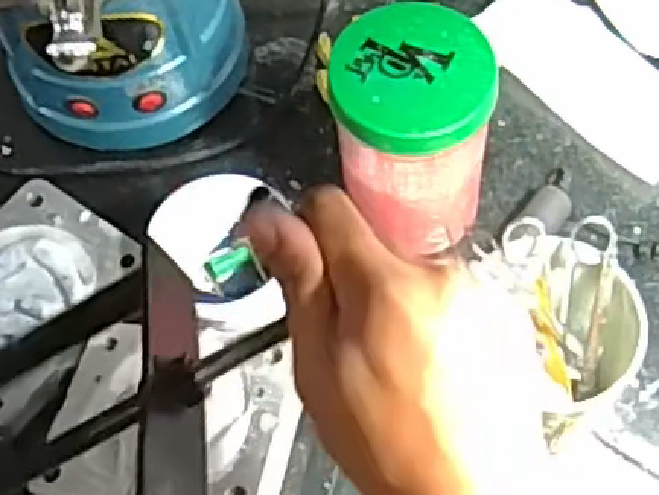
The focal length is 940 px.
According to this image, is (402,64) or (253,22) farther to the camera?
(253,22)

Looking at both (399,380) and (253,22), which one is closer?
(399,380)

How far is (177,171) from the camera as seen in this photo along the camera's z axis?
2.247 feet

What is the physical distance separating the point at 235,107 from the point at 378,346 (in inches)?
16.55

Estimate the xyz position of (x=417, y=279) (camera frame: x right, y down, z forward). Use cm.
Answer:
(3.1, 1.1, 32.7)

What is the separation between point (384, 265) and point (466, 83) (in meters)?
0.223

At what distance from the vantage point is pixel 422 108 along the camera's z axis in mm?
514

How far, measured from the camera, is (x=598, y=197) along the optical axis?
65.6 centimetres

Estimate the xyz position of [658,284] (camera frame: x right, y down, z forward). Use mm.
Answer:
(220, 24, 626)

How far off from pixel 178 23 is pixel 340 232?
1.069ft

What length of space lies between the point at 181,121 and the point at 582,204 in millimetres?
291

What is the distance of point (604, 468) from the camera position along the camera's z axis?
1.889ft

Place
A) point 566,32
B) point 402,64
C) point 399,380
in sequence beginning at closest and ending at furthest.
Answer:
point 399,380 → point 402,64 → point 566,32

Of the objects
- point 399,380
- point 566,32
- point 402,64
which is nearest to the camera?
point 399,380

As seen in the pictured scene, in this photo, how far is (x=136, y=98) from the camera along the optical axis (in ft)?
2.124

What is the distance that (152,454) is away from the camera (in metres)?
0.351

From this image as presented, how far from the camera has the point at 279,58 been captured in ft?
2.337

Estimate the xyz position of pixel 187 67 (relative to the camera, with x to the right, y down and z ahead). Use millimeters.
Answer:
(-97, -125, 651)

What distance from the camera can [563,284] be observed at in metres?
0.531

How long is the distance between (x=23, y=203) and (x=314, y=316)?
36.4cm

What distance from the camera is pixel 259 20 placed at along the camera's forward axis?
0.746 metres

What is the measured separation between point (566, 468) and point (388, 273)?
0.312m
